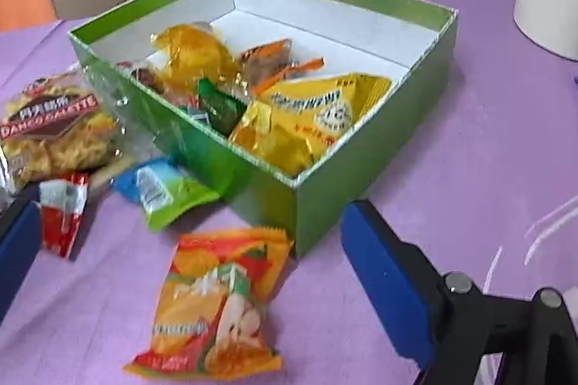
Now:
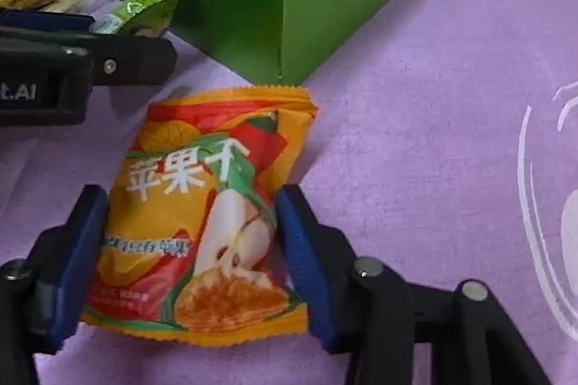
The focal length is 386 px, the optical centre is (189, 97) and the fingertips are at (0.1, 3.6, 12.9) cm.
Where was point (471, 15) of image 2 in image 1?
[463, 169]
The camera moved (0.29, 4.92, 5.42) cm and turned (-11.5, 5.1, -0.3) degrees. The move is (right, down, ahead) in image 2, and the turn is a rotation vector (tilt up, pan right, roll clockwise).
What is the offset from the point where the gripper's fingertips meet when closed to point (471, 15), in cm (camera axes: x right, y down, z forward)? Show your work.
Same point in image 1: (463, 169)
Lens distortion: too large to triangulate
Depth by eye ≈ 17.7 cm
Right of the camera ≈ 16.5 cm
Down from the camera ≈ -4.8 cm
From the fingertips = (right, down, depth) - fingertips = (16.5, -4.8, 17.7) - (0.1, 3.6, 12.9) = (16.4, -8.4, 4.8) cm
Is that point where the fingertips would close? no
